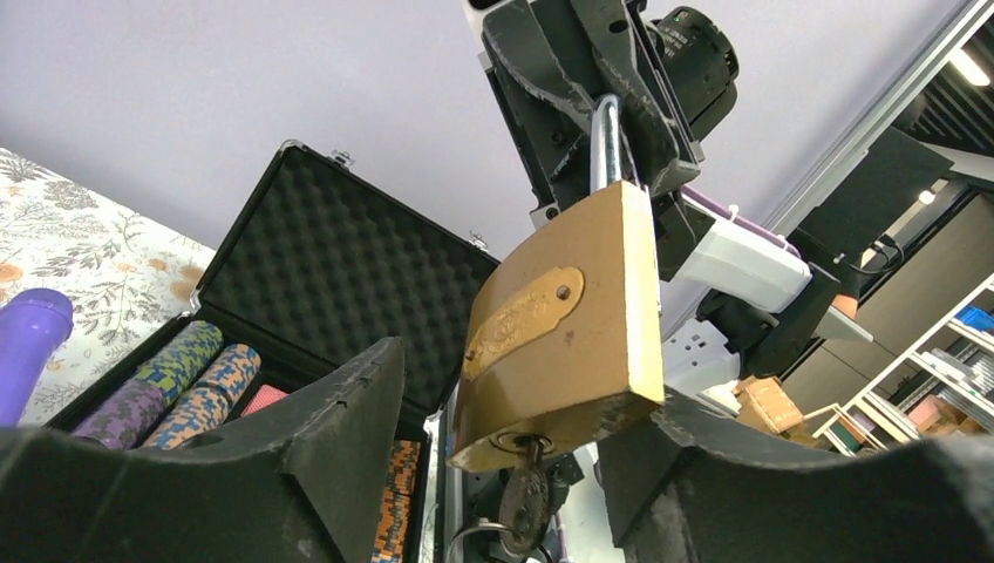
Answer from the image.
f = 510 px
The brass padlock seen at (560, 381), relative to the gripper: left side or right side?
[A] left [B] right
B
